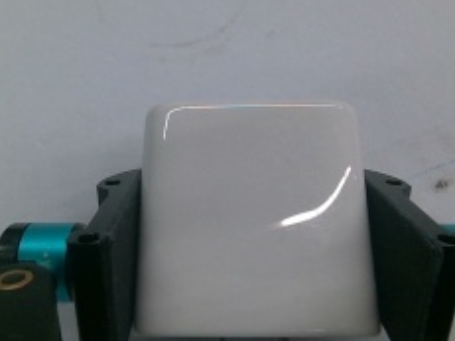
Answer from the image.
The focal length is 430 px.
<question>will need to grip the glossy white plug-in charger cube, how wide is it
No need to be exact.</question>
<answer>I'd estimate 41 mm.</answer>
